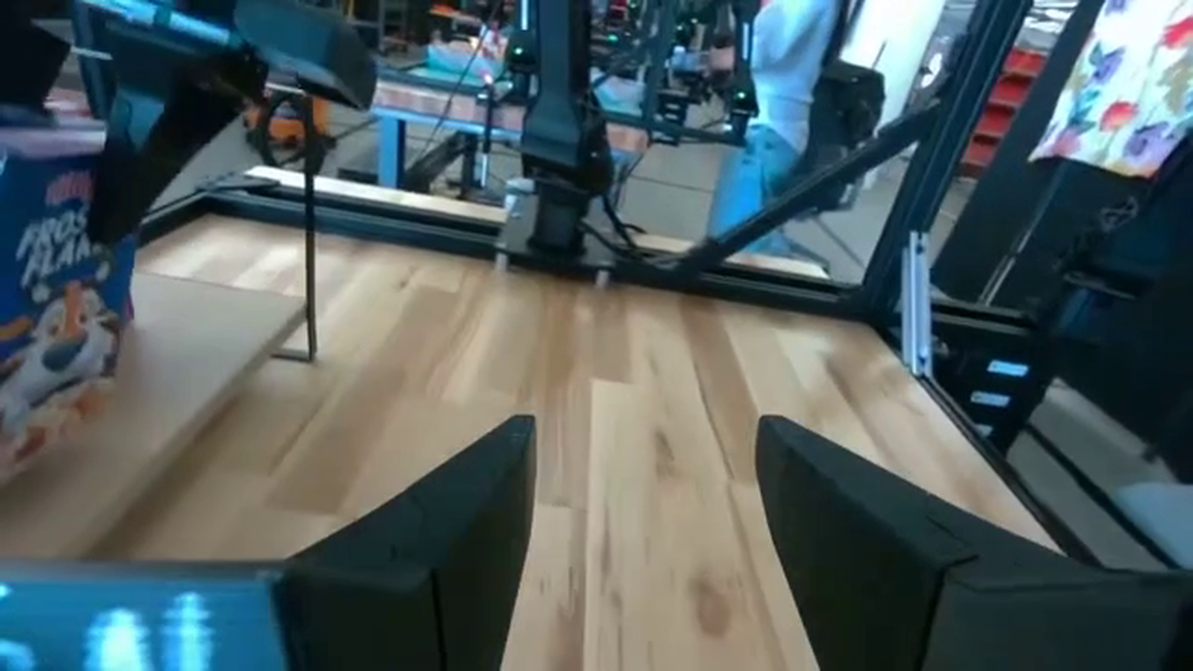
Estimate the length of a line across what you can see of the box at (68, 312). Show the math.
Actual size ~ 12.6 cm
Endpoints: (68, 122), (68, 437)
Size in pixels = 437 - 122 = 315 px
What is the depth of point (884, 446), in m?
0.466
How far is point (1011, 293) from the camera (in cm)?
308.4
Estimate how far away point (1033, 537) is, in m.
0.399
